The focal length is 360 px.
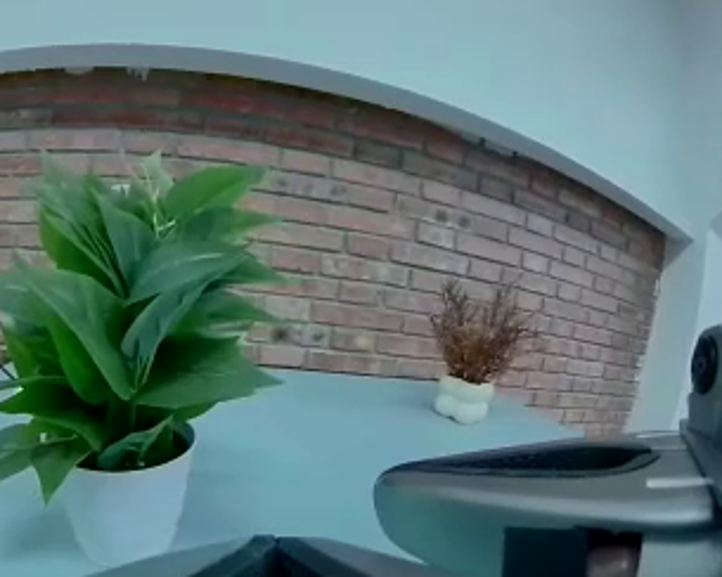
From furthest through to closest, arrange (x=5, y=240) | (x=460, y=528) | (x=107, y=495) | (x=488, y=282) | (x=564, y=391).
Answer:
(x=564, y=391), (x=488, y=282), (x=5, y=240), (x=107, y=495), (x=460, y=528)

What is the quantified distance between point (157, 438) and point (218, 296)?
0.096 meters

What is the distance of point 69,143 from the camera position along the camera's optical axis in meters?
0.637

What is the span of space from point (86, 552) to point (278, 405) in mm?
415

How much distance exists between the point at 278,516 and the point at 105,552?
0.159 meters

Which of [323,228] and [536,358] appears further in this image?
[536,358]

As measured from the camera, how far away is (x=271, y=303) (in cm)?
81.4

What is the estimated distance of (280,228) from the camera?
81.8cm

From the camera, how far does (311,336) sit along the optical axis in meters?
0.851

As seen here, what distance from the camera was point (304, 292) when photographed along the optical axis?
84.2 cm

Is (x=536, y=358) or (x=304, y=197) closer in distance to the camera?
(x=304, y=197)

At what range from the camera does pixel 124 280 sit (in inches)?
6.36

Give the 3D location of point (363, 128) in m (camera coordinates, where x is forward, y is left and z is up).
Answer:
(0.884, -0.016, 0.391)

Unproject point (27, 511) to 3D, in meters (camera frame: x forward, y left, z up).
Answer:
(0.173, 0.272, -0.178)

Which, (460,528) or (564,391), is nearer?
(460,528)

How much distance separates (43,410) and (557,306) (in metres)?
1.278

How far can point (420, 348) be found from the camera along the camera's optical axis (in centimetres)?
95.9

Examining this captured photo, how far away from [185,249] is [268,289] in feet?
2.121

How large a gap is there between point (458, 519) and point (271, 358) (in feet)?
2.544

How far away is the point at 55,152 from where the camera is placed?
624 mm

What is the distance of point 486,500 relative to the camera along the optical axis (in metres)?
0.082

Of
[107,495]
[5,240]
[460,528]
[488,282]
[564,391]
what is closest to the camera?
[460,528]

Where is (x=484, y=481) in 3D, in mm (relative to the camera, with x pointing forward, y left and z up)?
(87, -35, -49)
